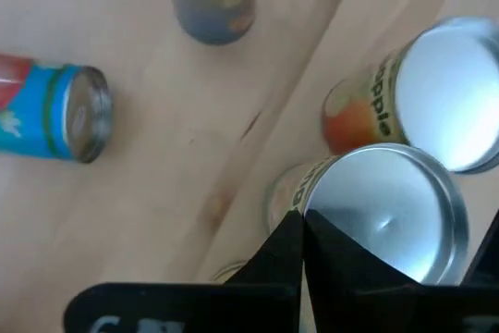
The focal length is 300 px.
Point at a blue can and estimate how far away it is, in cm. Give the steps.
Pixel: (42, 102)
Edges: (33, 156), (46, 64)
Size in pixels = √((46 − 33)² + (156 − 64)²) = 93 px
Actual size ≈ 5.6 cm
Depth = focal length × actual size ÷ size in pixels = 300 × 5.6 ÷ 93 = 18.1 cm
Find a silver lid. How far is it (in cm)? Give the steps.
Pixel: (464, 92)
Edges: (464, 18), (464, 171)
Size in pixels = 171 − 18 = 153 px
Actual size ≈ 6.5 cm
Depth = focal length × actual size ÷ size in pixels = 300 × 6.5 ÷ 153 = 12.7 cm
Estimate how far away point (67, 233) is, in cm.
23.7
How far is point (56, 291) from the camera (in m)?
0.24
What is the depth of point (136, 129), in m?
0.24
